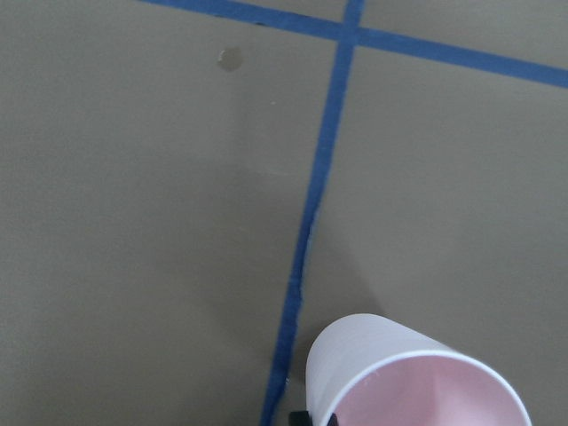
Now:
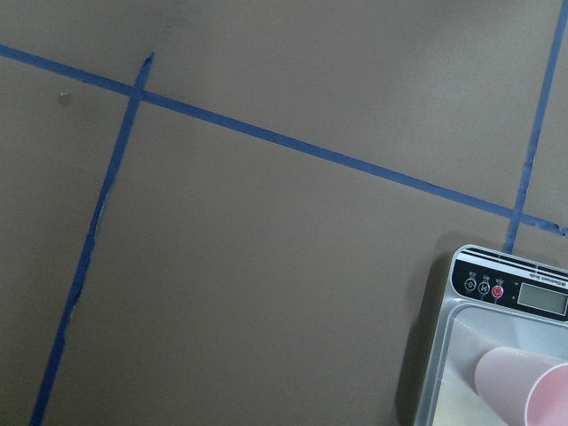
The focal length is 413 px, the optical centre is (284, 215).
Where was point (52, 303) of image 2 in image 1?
[246, 404]
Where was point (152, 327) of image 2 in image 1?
out of view
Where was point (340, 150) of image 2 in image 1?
out of view
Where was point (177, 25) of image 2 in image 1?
out of view
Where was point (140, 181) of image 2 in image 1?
[369, 186]
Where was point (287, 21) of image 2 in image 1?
out of view
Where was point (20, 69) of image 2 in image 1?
[154, 16]
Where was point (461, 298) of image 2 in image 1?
out of view
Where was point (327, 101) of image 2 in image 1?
out of view
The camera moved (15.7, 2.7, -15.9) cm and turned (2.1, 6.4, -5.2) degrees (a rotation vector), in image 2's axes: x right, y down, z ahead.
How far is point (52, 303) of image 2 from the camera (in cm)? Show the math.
Match in image 1: (246, 404)
Lens distortion: small
Without the rotation = (246, 404) rotated by (-2.1, -6.4, 5.2) degrees = (179, 420)
Disparity in x = 179 - 52 = 127 px
Pixels from centre = 179 - 284 = -105 px
Depth = (focal length · move right - pixels from centre · move ahead) / disparity = (413 · 15.7 - (-105) · (-15.9)) / 127 = (6484.1 - 1669.5) / 127 = 4814.6 / 127 = 37.9 cm
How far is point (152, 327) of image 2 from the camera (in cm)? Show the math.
Match in image 1: out of view, so can't triangulate
Depth ≈ 38.7 cm
